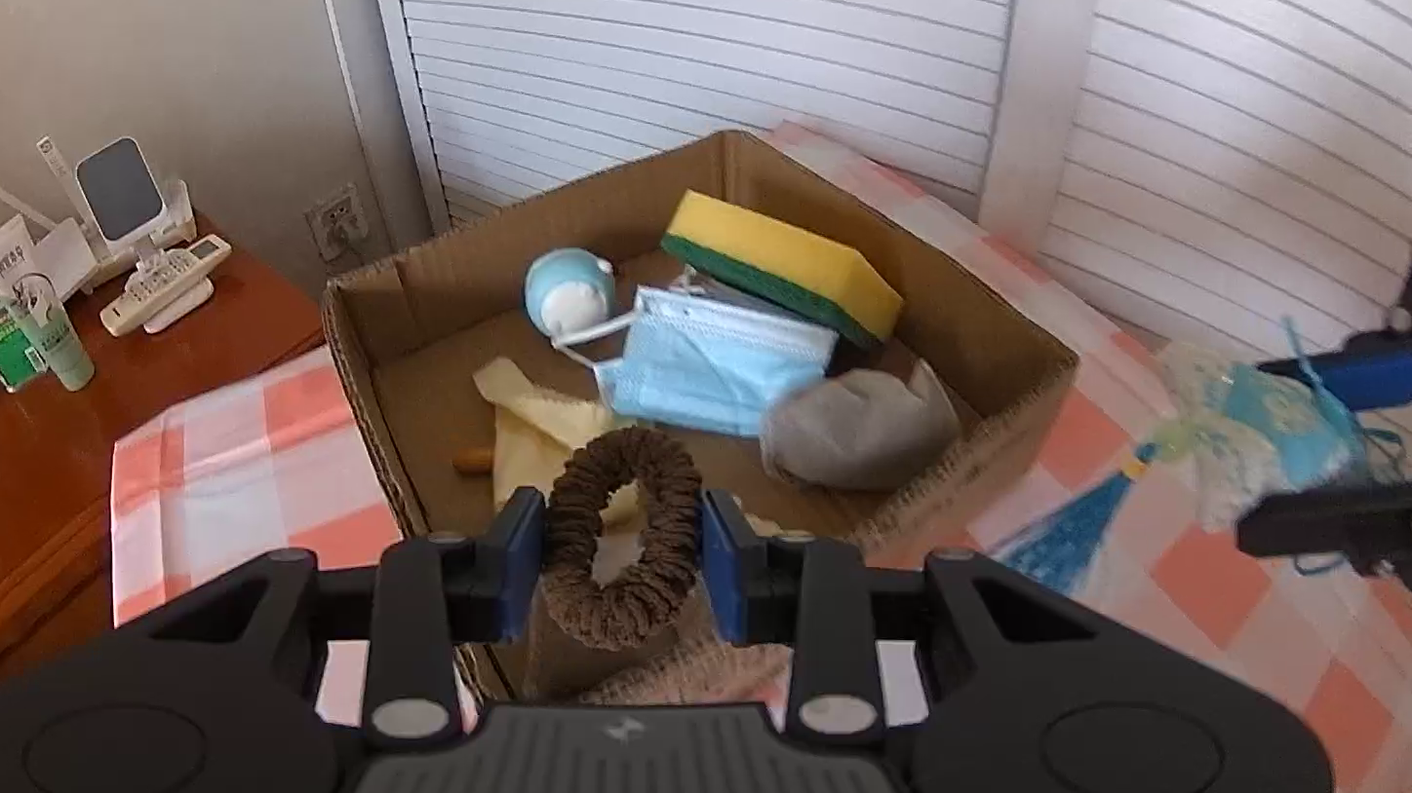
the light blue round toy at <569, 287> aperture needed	4.4 centimeters
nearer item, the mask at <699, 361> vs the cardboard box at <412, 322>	the mask
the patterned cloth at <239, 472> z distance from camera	34.5 centimeters
